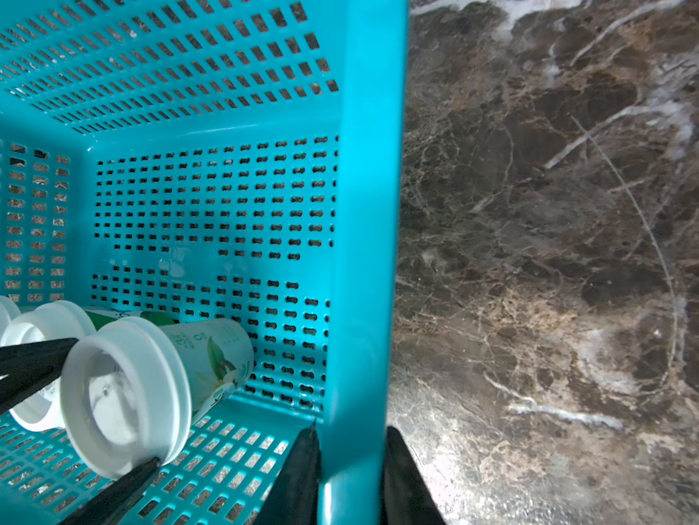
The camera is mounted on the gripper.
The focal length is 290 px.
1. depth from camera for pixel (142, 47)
Around 15.5 cm.
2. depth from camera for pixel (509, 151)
Around 16.0 cm.
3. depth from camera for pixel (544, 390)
Around 15.0 cm.
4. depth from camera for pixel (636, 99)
Around 14.2 cm.
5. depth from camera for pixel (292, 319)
Around 19.7 cm.
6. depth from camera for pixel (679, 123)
Around 13.7 cm.
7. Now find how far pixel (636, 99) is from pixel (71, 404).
The distance is about 30.0 cm.
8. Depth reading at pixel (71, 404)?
It's roughly 13.7 cm from the lens.
